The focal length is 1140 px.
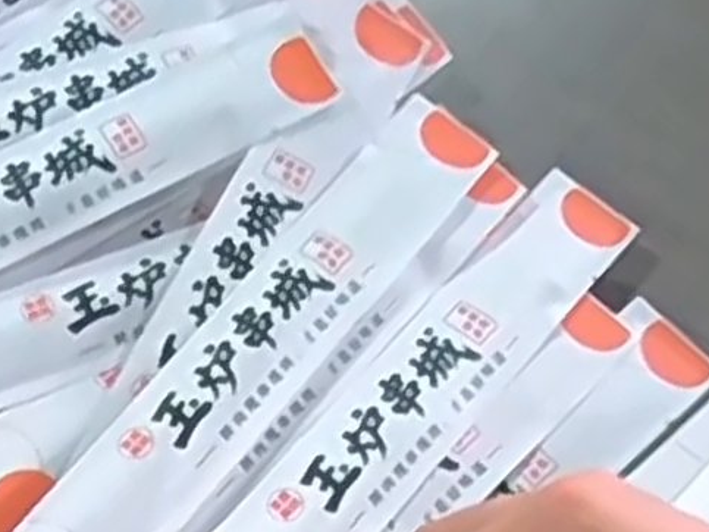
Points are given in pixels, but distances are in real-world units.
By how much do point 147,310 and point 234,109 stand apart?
3.59 inches

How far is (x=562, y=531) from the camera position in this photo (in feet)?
0.946

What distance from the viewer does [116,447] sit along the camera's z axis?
0.402 metres

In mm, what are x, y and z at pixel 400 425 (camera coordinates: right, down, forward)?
(17, 60, 429)

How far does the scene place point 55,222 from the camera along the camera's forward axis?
436 mm

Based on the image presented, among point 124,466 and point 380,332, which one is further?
point 380,332

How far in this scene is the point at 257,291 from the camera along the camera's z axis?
44.0 centimetres

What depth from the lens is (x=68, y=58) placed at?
0.473 metres

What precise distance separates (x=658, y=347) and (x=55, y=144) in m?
0.255

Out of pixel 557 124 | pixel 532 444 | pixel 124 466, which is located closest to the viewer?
pixel 124 466

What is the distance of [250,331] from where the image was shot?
0.430 m

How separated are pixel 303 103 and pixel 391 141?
0.041m

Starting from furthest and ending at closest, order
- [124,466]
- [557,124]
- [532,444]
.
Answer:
[557,124]
[532,444]
[124,466]

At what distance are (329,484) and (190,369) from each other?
0.218 feet

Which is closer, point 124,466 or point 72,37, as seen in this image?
point 124,466

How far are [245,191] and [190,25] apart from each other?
88 mm

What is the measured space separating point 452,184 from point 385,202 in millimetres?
31

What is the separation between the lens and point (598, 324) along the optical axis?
1.562 ft

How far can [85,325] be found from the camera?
42.7 centimetres

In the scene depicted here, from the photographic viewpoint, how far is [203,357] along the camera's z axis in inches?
16.68

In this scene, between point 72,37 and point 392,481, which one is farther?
point 72,37

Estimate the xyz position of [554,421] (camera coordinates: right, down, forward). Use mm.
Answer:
(77, 60, 449)

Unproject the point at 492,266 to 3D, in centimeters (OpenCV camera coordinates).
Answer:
(5.6, 0.0, 47.4)
